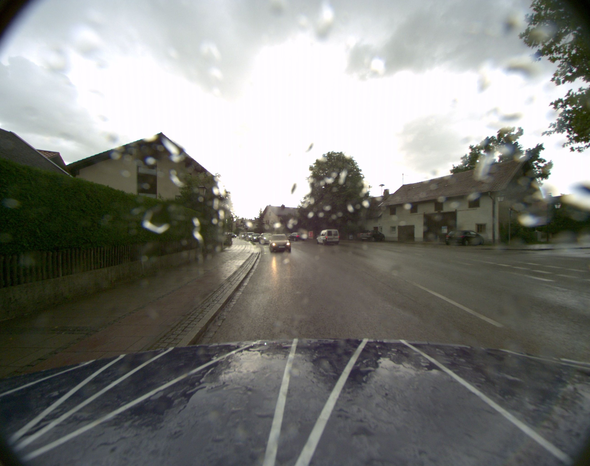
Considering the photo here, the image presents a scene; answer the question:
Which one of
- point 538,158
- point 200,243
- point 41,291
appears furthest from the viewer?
point 538,158

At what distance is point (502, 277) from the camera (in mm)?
6750

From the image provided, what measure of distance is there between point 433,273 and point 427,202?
22116mm

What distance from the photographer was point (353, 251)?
16709mm

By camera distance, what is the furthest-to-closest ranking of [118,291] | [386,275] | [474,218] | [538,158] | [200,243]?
[538,158] → [474,218] → [200,243] → [386,275] → [118,291]

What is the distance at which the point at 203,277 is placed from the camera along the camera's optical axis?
7326mm

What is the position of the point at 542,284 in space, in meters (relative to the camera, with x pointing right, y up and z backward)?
(7.17, -1.41, -6.02)

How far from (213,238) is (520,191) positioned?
32351 millimetres

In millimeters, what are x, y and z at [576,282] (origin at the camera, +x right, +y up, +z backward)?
(8211, -1377, -6070)

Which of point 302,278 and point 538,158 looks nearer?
point 302,278

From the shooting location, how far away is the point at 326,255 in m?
14.3

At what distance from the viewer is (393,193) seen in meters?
33.1

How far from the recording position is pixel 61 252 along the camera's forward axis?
13.9ft

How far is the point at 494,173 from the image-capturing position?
22.8m

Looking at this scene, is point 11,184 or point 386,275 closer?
point 11,184

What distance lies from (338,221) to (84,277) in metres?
28.9

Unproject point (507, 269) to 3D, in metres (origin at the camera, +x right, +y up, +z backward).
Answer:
(8.31, -1.33, -8.16)

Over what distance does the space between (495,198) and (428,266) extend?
1415 centimetres

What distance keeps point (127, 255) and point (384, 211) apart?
31699mm

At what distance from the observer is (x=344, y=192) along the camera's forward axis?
31.8 meters

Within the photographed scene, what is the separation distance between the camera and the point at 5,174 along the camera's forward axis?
3.49 m

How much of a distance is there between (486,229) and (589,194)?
4203 centimetres
